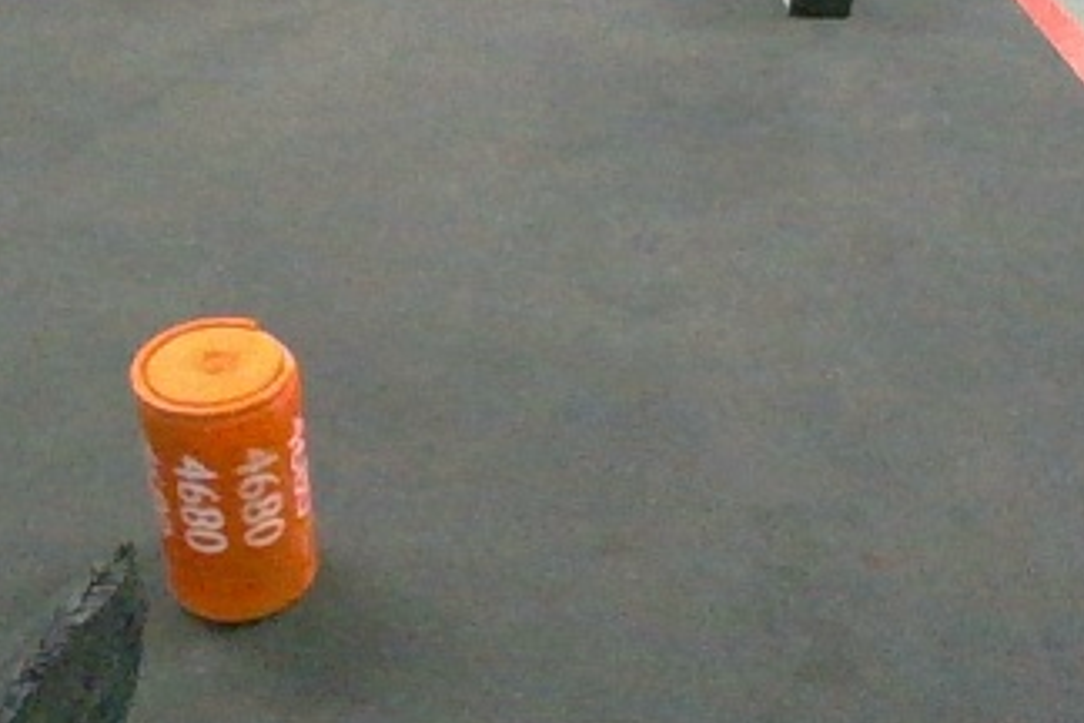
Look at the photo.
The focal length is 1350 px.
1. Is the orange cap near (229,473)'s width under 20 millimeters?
no
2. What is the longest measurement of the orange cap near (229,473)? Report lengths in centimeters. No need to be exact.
9
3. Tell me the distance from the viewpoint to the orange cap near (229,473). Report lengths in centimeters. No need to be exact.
37
